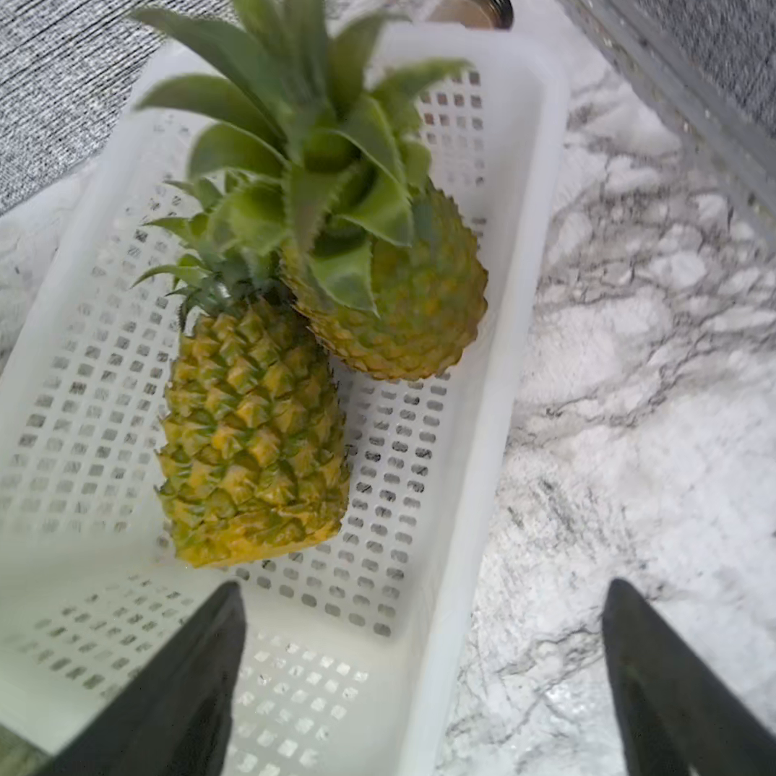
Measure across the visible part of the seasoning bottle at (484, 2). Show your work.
True size ≈ 5.2 cm
Endpoints: (440, 1), (510, 3)
Apparent size = sqrt((510 - 440)^2 + (3 - 1)^2) = 70 px
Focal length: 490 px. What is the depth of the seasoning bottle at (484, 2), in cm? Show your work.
Distance = focal length * true size / apparent size = 490 * 5.2 / 70 = 36.4 cm
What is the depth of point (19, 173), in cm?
45.6
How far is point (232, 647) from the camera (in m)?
0.089
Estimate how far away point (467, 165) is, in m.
0.317
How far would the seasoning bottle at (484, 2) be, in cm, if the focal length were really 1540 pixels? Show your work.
Distance = focal length * true size / apparent size = 1540 * 5.2 / 70 = 114.4 cm
